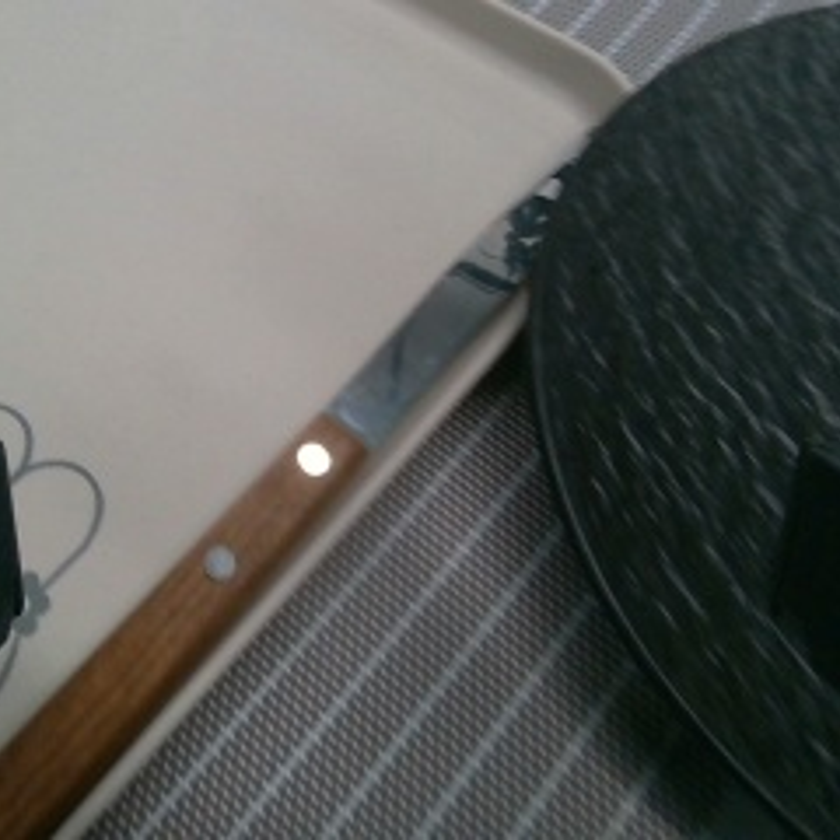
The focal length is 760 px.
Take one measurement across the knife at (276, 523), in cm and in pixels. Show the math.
True size: about 1.5 cm
Edges: (244, 494), (298, 544)
Size in the image = sqrt((298 - 244)^2 + (544 - 494)^2) = 74 px
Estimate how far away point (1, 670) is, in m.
0.15
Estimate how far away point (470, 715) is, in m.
0.14
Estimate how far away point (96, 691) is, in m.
0.14
